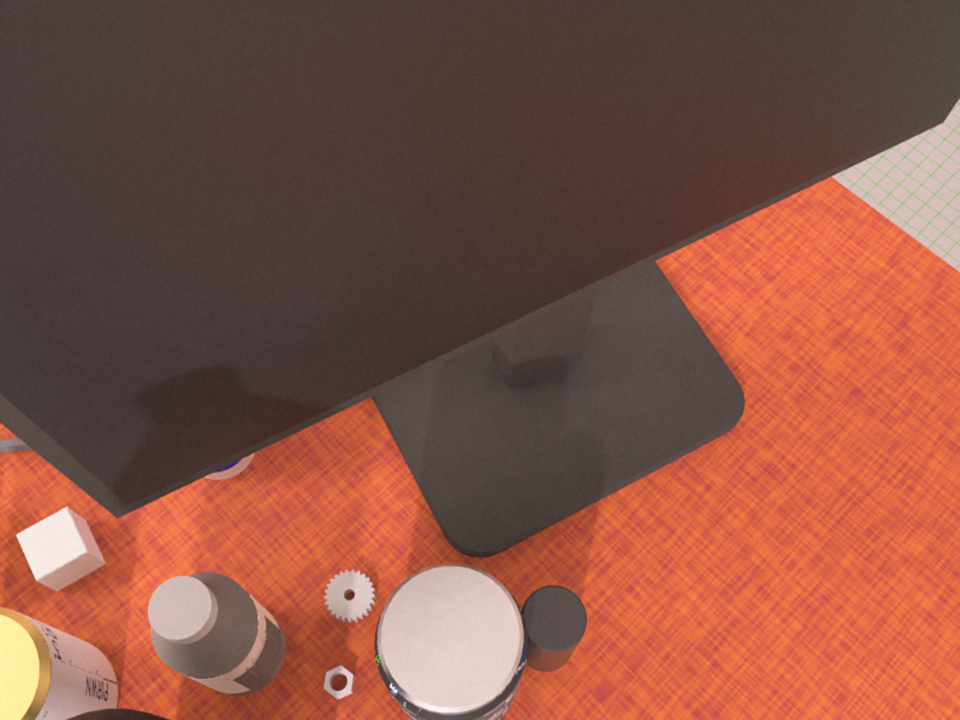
[INFO] the jar at (451, 644) distance to camera (cm): 47
[INFO] excess range of point (675, 562) relative to point (221, 1) (cm): 36
[INFO] measured depth of the cylinder at (553, 626) (cm): 53
